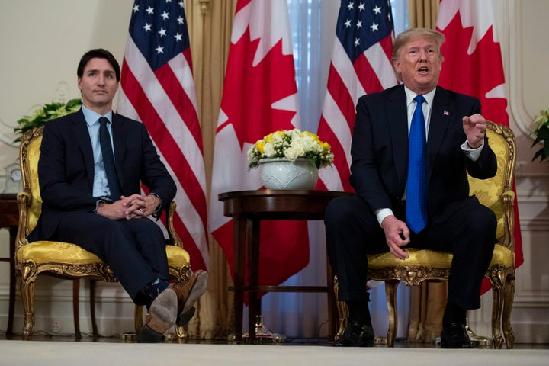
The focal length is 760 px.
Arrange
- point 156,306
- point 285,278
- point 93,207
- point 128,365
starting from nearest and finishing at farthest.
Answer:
1. point 128,365
2. point 156,306
3. point 93,207
4. point 285,278

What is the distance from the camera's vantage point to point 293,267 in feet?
15.9

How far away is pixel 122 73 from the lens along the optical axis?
5.02 metres

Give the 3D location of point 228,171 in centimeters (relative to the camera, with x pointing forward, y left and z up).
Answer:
(492, 30, 8)

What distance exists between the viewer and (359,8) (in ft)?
16.3

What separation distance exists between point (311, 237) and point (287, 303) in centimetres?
48

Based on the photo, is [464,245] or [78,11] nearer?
[464,245]

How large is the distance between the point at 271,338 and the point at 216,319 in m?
0.62

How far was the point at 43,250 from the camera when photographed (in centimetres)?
365

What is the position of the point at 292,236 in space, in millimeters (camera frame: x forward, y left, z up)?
(4848, -114, -341)

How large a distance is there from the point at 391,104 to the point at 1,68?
3269mm

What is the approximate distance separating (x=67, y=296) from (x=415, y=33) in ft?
10.2

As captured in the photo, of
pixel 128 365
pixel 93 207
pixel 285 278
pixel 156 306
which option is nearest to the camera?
pixel 128 365

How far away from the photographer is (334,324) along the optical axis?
4.36 m

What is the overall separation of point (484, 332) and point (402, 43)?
224 centimetres

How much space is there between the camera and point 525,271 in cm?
505

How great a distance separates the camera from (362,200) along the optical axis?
11.0 feet

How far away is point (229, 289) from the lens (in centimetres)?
443

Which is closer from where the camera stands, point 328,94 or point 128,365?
point 128,365

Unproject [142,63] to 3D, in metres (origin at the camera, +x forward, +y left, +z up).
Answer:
(5.04, 0.87, 0.79)

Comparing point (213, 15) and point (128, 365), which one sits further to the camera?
point (213, 15)

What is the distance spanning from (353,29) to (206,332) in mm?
2214

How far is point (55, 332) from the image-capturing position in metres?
5.29
